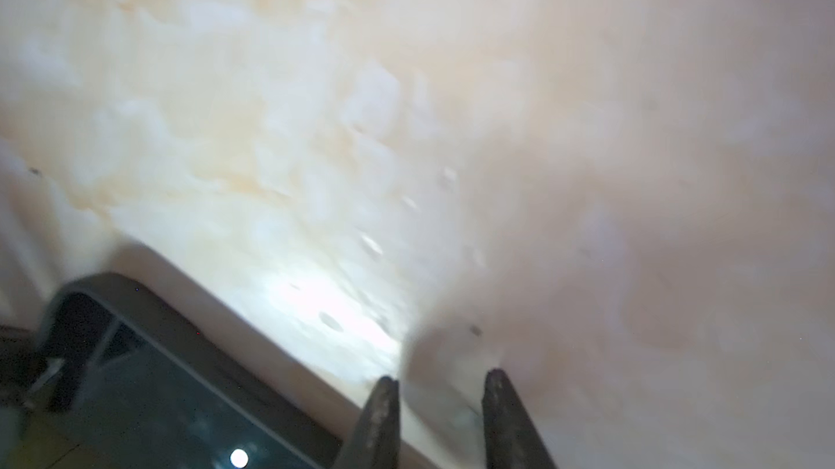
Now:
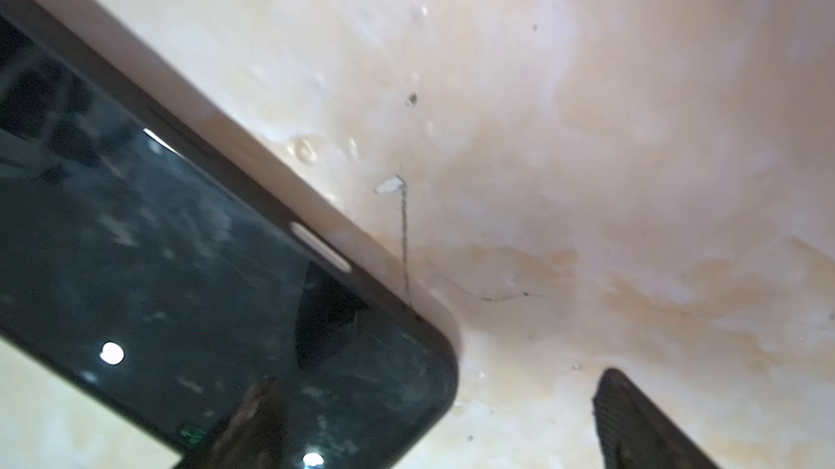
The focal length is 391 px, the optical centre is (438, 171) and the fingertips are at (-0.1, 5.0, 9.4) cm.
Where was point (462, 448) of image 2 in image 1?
out of view
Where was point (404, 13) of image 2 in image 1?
[457, 254]
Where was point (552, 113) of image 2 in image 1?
[621, 332]
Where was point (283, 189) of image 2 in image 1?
[350, 431]
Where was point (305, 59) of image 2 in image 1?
[372, 303]
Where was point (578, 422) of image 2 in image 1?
out of view
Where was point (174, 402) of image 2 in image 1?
out of view
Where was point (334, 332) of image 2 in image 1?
out of view
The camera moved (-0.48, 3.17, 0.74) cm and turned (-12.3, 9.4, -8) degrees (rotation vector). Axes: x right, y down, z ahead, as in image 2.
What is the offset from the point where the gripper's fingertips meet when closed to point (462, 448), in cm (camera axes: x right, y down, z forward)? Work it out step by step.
Same point in image 1: out of view, so can't triangulate
Depth ≈ 11.8 cm
Right of the camera ≈ 0.7 cm
Down from the camera ≈ 7.9 cm
Offset = (right, down, depth) - fingertips = (0.7, 7.9, 11.8) - (-0.1, 5.0, 9.4) = (0.8, 2.9, 2.4) cm
Is that point where the fingertips would close? no
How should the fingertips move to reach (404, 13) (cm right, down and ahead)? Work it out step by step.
Same point in image 1: (457, 254)
Lens distortion: small, but non-square pixels can throw off triangulation
Depth ≈ 9.0 cm
Right of the camera ≈ -0.8 cm
Down from the camera ≈ -3.4 cm
Offset = (right, down, depth) - fingertips = (-0.8, -3.4, 9.0) - (-0.1, 5.0, 9.4) = (-0.7, -8.4, -0.4) cm
Is that point where the fingertips would close? no
